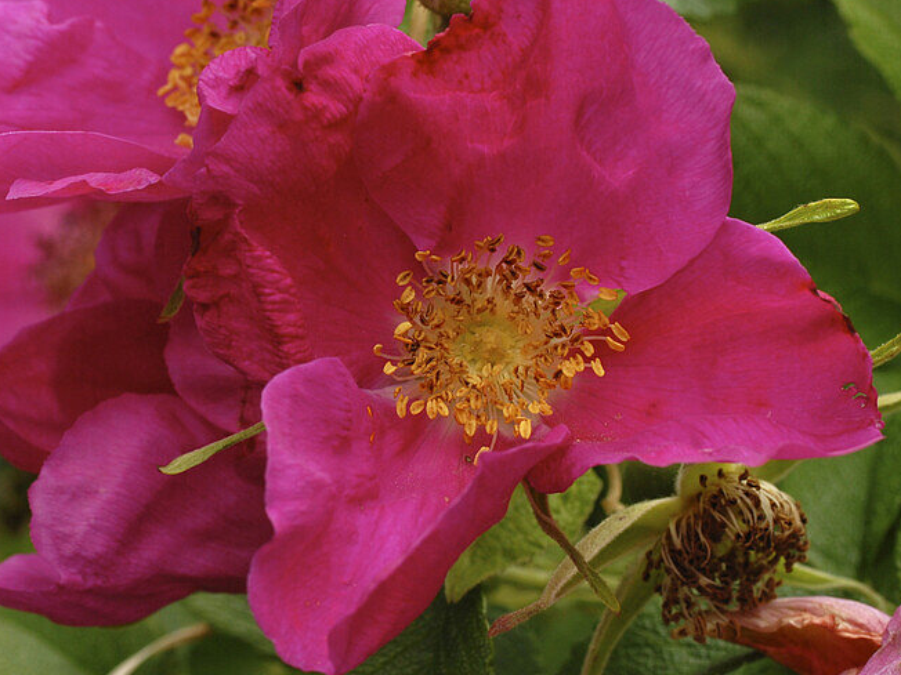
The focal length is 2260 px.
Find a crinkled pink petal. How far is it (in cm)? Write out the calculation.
Pixel: (558, 127)
Edge pixels: (364, 112), (728, 140)
Size in the image = sqrt((728 - 364)^2 + (140 - 112)^2) = 365 px
Physical size ≈ 4.0 cm
Depth = focal length * physical size / size in the image = 2260 * 4.0 / 365 = 24.8 cm
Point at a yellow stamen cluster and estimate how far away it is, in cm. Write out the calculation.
Pixel: (494, 336)
Edge pixels: (384, 369), (615, 296)
Size in the image = sqrt((615 - 384)^2 + (369 - 296)^2) = 242 px
Physical size ≈ 2.9 cm
Depth = focal length * physical size / size in the image = 2260 * 2.9 / 242 = 27.1 cm
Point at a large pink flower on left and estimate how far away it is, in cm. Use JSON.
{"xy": [98, 3], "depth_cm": 30.0}
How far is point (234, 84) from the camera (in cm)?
24.4
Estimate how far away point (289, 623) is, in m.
0.235
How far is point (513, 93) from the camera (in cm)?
25.1
